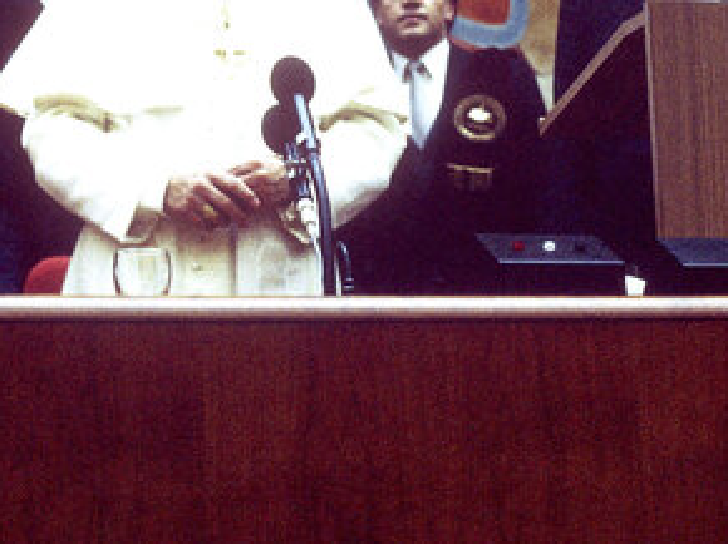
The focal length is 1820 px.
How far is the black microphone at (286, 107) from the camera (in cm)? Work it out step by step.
Edges: (284, 56), (283, 152)
Physical size across the view ≈ 11.7 cm
Apparent size = √((284 − 283)² + (152 − 56)²) = 96 px
Depth = focal length × physical size ÷ apparent size = 1820 × 11.7 ÷ 96 = 221.8 cm
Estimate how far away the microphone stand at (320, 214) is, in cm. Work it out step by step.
Edges: (291, 110), (336, 296)
Physical size across the view ≈ 22.8 cm
Apparent size = √((336 − 291)² + (296 − 110)²) = 191 px
Depth = focal length × physical size ÷ apparent size = 1820 × 22.8 ÷ 191 = 217.3 cm
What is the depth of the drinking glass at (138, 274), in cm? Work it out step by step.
Edges: (111, 271), (172, 271)
Physical size across the view ≈ 6.9 cm
Apparent size = 172 − 111 = 61 px
Depth = focal length × physical size ÷ apparent size = 1820 × 6.9 ÷ 61 = 205.9 cm
